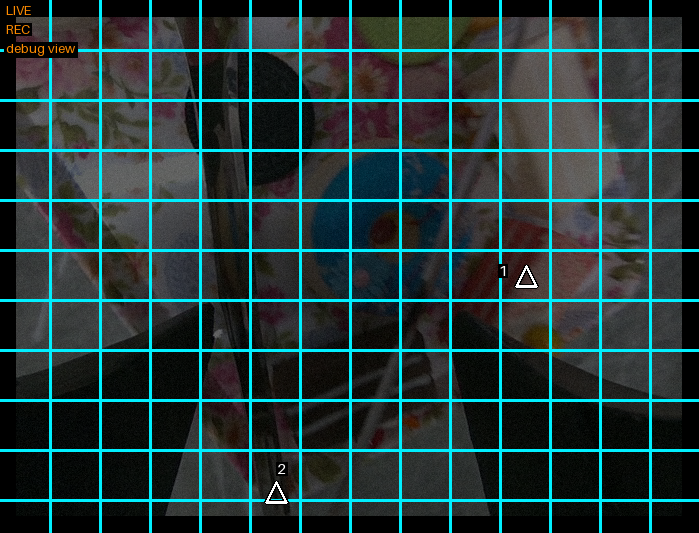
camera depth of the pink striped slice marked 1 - 0.160 m
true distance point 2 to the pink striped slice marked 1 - 0.139 m
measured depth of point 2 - 0.175 m
